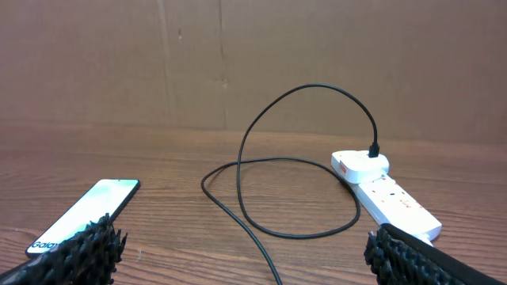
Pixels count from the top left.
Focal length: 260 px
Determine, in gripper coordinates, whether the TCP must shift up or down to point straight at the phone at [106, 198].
The gripper should go down.
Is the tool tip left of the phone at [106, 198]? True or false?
false
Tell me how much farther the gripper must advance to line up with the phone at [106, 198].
9.9 in in the pointing direction.
